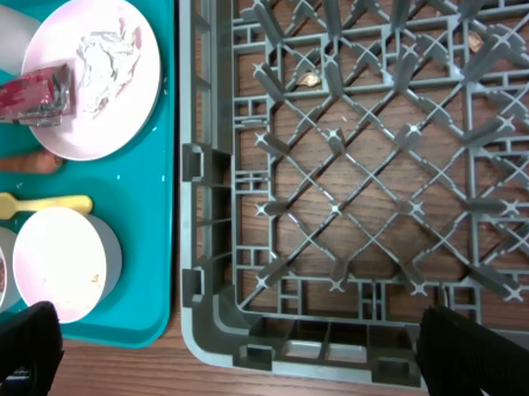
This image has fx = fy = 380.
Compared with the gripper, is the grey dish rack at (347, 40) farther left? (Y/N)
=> N
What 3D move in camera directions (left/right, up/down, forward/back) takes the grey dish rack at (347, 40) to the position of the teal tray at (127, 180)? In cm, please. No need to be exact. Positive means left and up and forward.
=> 22, -13, 8
